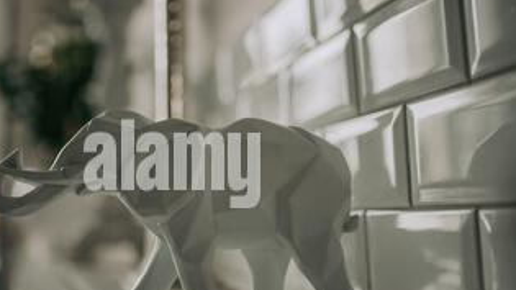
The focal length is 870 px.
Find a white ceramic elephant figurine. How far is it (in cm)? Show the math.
Position in the image: (212, 210)
Opposite edges: (2, 161), (339, 246)
Span in pixels = sqrt((339 - 2)**2 + (246 - 161)**2) = 348 px
Real span ~ 21.0 cm
Depth = focal length * real span / span in pixels = 870 * 21.0 / 348 = 52.5 cm
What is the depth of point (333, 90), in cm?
66.9
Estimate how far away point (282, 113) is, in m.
0.746
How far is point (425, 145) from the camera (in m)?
0.572
